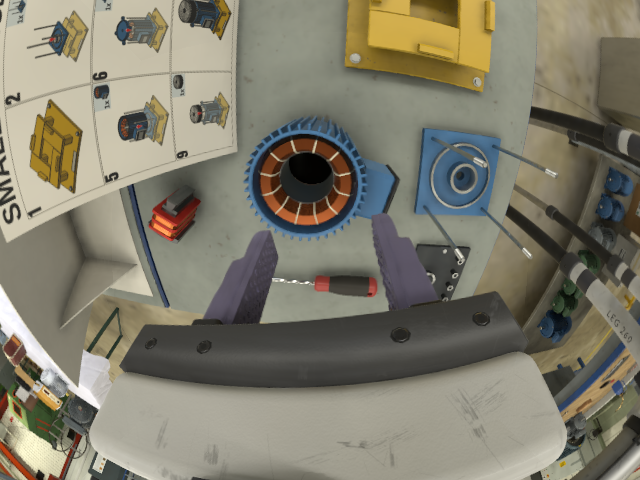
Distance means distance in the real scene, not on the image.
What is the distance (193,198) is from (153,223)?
0.073 m

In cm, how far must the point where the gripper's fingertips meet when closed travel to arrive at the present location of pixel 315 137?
12.0

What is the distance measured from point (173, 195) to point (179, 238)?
0.203 ft

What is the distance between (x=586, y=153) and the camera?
95.8cm

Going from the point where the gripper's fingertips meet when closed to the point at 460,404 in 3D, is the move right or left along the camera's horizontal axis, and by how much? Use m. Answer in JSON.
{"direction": "right", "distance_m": 0.024}

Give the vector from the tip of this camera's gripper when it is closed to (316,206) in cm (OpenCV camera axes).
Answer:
(-0.5, -3.3, 12.1)

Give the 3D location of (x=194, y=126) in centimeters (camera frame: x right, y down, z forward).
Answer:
(-14.5, -13.1, 26.4)

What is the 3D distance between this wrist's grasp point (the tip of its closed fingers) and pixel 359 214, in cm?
13.8

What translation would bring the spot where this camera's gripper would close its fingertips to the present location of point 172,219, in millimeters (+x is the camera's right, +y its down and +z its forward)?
(-196, -25, 159)

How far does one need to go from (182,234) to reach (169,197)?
6.2 centimetres

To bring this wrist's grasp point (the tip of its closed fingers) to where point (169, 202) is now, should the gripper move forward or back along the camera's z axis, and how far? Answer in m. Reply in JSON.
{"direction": "forward", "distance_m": 0.152}

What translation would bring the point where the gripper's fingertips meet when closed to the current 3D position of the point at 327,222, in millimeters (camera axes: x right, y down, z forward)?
(6, -17, 126)

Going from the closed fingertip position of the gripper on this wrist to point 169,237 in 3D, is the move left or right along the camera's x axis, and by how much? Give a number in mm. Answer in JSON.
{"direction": "left", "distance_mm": 207}

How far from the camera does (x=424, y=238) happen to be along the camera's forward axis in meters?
0.398

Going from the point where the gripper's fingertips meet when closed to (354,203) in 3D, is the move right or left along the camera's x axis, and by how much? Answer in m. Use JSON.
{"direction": "right", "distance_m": 0.031}

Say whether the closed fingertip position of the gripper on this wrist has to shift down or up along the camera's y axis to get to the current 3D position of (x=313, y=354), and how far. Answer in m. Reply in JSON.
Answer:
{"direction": "down", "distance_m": 0.028}

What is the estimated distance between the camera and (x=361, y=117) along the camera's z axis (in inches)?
12.30

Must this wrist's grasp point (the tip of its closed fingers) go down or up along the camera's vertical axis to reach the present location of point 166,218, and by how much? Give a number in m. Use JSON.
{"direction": "up", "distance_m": 0.026}

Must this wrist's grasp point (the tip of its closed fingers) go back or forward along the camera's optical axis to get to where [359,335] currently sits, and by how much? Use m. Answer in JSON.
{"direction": "back", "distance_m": 0.094}

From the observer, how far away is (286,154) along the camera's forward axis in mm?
236
